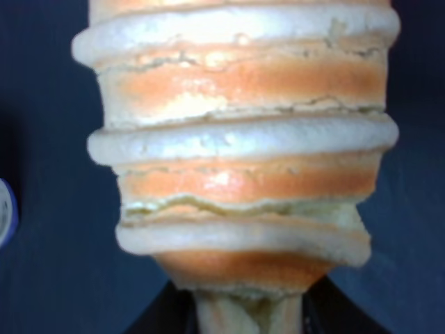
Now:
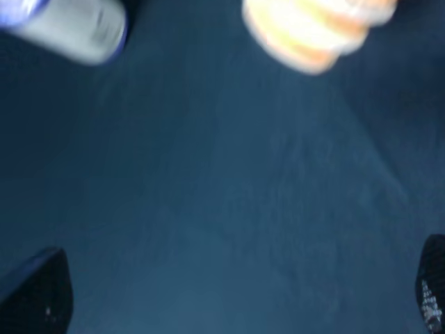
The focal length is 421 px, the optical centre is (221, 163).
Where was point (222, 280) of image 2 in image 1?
out of view
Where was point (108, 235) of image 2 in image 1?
out of view
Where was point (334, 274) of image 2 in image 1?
out of view
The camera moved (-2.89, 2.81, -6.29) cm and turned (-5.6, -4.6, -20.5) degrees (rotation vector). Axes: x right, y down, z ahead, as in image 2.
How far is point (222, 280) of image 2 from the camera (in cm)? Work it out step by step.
Match in image 1: out of view, so can't triangulate
Depth by eye ≈ 34.0 cm
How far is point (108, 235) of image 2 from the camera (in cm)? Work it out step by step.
Match in image 1: out of view, so can't triangulate
Depth by eye ≈ 37.1 cm
